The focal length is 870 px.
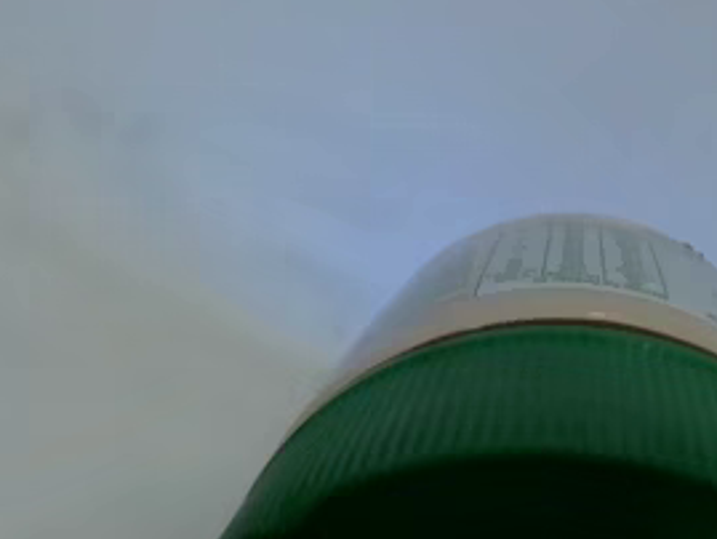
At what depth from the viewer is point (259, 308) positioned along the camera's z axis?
0.253 metres

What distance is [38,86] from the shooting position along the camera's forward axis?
24.7 cm

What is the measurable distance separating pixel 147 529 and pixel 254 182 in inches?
4.66

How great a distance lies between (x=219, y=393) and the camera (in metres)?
0.264

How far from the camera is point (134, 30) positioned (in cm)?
23.7

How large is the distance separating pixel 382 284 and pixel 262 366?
0.146 ft

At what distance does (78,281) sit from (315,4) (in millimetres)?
103

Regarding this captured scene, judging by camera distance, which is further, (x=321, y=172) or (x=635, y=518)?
(x=321, y=172)

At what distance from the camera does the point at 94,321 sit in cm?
26.5

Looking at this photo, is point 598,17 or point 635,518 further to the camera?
point 598,17

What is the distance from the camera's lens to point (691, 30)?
0.206 metres

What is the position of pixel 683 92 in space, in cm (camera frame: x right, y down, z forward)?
(8.2, -4.5, 21.1)

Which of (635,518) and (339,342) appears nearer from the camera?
(635,518)

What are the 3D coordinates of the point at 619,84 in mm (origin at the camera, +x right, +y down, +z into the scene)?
(66, -47, 213)

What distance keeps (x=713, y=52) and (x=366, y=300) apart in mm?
113

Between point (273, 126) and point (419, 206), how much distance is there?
0.141 ft

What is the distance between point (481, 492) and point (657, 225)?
0.596 ft

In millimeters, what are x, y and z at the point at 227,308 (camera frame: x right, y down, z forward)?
(-35, 11, 255)

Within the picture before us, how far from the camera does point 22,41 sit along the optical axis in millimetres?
244

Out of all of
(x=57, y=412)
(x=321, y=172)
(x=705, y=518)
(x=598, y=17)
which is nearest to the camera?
(x=705, y=518)

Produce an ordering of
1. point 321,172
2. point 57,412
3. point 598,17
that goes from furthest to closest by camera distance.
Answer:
point 57,412
point 321,172
point 598,17

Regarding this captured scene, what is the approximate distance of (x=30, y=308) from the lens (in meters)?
0.268

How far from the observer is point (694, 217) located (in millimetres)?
219
